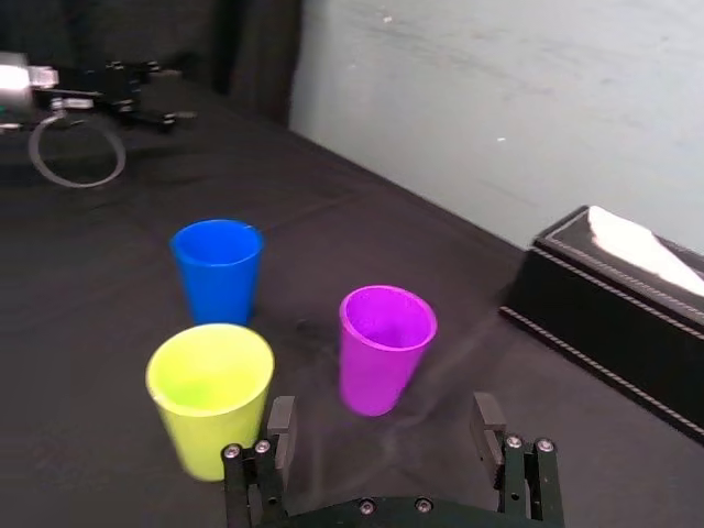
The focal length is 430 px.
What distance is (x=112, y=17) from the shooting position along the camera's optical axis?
31.61 inches

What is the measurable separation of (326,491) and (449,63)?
30.71 inches

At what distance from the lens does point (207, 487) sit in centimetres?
26.3

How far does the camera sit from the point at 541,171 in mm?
760

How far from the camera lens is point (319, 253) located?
1.582 feet

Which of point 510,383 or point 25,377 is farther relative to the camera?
point 510,383

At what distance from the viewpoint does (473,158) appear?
84.5 centimetres

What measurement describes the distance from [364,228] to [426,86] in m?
0.469

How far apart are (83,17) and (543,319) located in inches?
36.38

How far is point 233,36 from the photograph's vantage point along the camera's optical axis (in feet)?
3.049

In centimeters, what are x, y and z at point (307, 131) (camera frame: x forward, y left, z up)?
(114.9, 12.9, 37.1)

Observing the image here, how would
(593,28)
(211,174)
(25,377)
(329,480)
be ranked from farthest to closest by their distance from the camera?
(593,28)
(211,174)
(25,377)
(329,480)

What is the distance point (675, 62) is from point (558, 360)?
1.571ft

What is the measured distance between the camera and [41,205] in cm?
47.3

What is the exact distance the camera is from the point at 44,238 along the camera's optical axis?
0.429m

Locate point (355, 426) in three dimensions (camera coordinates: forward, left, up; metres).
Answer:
(0.313, 0.000, -0.112)

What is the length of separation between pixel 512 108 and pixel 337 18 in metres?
0.463

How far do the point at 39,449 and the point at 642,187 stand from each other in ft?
2.585

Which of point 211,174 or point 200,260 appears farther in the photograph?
point 211,174

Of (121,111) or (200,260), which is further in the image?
(121,111)

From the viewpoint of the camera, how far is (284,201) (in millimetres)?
563

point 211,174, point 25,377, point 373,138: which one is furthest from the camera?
point 373,138

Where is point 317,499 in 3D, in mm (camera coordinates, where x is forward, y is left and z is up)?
(267, 24, -142)
